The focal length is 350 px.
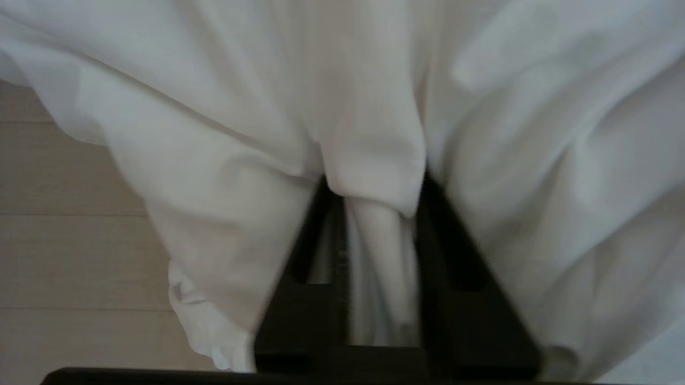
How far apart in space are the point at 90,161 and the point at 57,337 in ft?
1.192

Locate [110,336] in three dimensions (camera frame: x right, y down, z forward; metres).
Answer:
(-0.475, 0.282, 0.702)

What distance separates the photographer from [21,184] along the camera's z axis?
27.92 inches

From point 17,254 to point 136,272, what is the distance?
0.805 ft

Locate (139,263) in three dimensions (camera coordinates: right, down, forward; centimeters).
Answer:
(-41.8, 13.6, 70.7)

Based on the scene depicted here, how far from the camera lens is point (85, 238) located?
2.321 feet

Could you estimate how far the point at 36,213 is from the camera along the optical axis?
2.322 feet

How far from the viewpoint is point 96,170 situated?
71.2cm

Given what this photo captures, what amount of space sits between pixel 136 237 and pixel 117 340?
0.213 m

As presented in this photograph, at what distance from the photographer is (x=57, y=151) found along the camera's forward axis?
712 millimetres

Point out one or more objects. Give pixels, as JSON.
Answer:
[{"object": "duvet", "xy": [374, 160]}]

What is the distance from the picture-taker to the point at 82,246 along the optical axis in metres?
0.707

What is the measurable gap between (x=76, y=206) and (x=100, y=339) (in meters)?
0.276

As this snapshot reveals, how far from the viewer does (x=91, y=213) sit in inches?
27.91

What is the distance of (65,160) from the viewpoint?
712mm
